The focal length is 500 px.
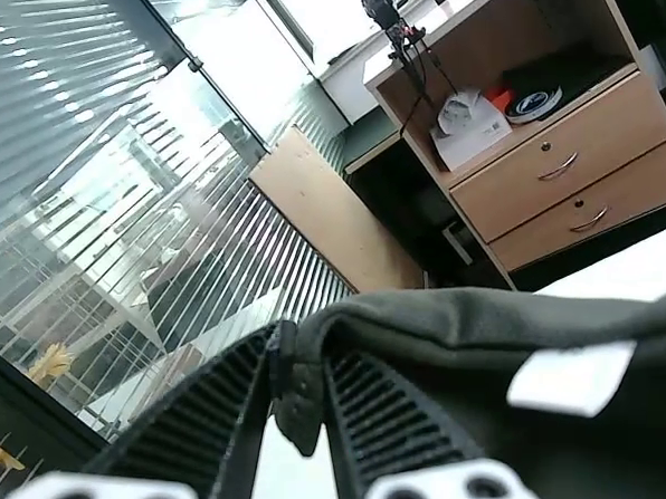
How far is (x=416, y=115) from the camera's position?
1871 mm

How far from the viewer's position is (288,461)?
723 mm

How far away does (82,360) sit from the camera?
853mm

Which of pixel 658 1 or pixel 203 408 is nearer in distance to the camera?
pixel 203 408

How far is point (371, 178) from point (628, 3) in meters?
1.046

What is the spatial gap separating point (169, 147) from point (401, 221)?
45.03 inches

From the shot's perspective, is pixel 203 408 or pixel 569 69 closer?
pixel 203 408

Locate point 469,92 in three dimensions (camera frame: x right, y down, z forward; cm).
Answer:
(45.9, -52.8, 170.9)

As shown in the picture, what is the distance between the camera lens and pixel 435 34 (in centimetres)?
156.4

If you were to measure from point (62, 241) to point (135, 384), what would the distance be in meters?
0.301

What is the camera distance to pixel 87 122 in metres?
1.155

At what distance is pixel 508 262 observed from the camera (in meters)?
1.751

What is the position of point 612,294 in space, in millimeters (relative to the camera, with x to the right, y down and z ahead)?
(305, 49, 559)

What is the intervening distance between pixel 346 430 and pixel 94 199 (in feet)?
3.602

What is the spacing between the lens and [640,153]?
4.833ft

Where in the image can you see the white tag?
(570, 377)

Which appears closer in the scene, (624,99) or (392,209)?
(624,99)

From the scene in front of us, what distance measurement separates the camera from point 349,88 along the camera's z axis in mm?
2627
